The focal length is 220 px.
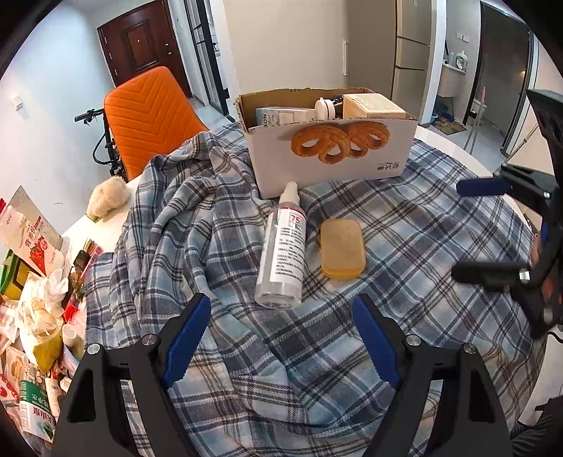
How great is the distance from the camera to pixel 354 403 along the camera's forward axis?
124mm

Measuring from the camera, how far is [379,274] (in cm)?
18.9

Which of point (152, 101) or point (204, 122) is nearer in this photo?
point (152, 101)

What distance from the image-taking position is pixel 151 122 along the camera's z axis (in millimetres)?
756

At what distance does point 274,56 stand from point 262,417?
1688 millimetres

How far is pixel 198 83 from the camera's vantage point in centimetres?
245.1

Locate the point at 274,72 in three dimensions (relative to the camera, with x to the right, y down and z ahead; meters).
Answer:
(-0.050, -1.164, 1.200)

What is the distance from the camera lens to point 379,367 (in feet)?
0.232

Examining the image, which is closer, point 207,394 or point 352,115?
point 207,394

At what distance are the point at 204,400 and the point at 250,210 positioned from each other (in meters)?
0.208

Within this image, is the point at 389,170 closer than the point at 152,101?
Yes

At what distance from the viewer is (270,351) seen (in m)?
0.154

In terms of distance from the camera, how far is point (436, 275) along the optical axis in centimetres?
18.3

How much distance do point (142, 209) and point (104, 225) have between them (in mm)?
122

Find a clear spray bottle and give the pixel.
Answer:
(283, 249)

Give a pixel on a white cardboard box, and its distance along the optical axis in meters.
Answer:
(330, 158), 0.228 meters

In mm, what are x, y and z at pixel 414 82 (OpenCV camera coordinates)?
(1048, -1228, 1132)

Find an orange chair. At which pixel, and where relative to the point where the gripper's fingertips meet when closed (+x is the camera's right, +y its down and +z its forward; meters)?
(147,116), offset (-0.607, -0.585, 0.598)

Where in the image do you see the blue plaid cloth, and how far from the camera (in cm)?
[404, 246], 20.8 cm

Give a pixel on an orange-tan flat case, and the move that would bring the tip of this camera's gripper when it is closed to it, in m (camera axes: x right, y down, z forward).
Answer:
[342,248], offset (0.057, -0.025, 0.066)

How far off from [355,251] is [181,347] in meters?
0.167

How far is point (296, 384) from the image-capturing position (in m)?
0.141
